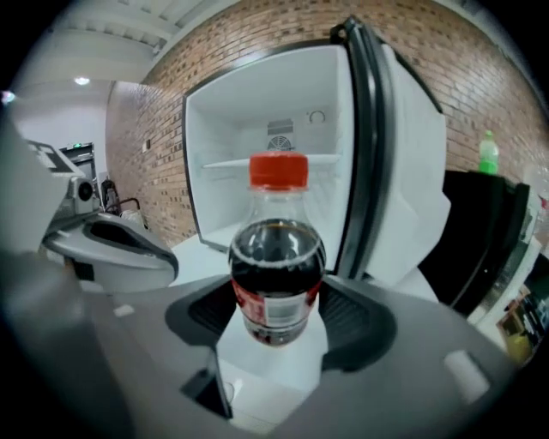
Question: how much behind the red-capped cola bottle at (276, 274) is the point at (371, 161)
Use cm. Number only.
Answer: 7.8

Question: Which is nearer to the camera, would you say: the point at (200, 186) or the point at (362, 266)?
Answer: point at (362, 266)

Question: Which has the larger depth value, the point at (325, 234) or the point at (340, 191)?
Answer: point at (325, 234)

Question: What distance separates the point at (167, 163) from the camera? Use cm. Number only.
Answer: 90.1

